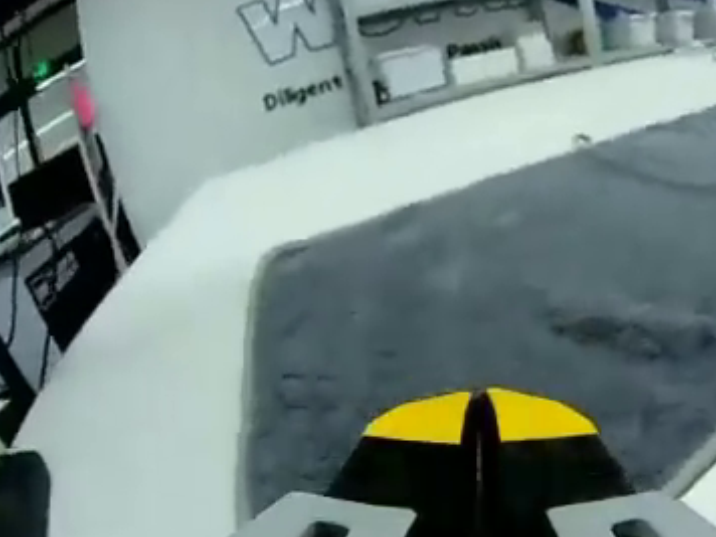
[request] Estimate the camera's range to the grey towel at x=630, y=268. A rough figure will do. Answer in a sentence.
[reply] It's 20cm away.
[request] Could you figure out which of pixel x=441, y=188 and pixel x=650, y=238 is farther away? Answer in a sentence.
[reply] Pixel x=441, y=188 is the farther one.
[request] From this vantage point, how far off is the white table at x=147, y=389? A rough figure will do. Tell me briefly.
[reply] Maybe 26cm.
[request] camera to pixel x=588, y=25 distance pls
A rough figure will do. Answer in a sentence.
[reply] The camera is 206cm from pixel x=588, y=25.
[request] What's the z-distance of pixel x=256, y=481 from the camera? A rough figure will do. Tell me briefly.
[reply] 17cm, roughly.
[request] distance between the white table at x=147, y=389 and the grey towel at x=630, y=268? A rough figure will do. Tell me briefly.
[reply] approx 32cm
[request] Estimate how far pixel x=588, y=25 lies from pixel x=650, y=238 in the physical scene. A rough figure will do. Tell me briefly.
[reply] Approximately 266cm.
